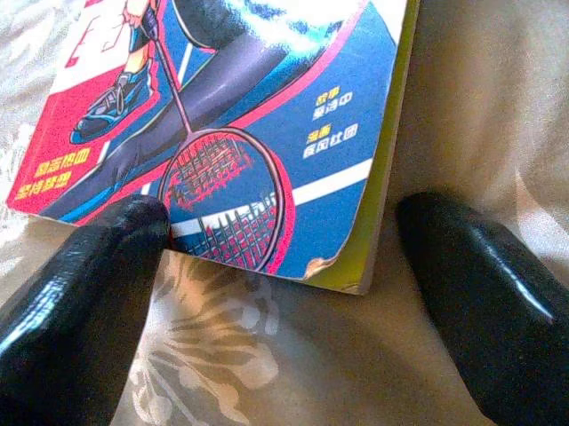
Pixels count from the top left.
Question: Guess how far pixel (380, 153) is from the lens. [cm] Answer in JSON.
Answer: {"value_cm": 7.7}

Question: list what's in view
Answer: comic book, patterned fabric, two black gripper fingers

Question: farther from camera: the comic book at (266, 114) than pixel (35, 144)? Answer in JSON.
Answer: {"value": false}

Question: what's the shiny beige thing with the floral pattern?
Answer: a piece of fabric, maybe a bedsheet

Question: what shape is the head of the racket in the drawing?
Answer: The racket head is oval.

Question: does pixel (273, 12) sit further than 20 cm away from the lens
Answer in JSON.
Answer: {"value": false}

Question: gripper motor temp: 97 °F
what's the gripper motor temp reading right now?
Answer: The gripper motor temp reads 97 °F.

